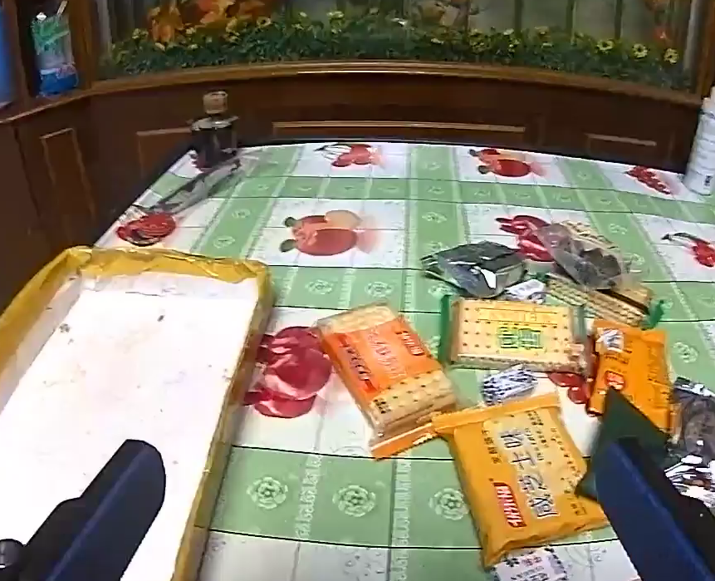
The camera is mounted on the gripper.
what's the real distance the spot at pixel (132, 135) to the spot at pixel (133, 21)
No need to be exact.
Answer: 0.34 m
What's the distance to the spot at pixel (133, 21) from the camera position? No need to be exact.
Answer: 1.22 m
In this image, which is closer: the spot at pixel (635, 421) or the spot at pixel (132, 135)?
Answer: the spot at pixel (635, 421)
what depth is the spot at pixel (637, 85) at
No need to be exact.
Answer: 1.19 m
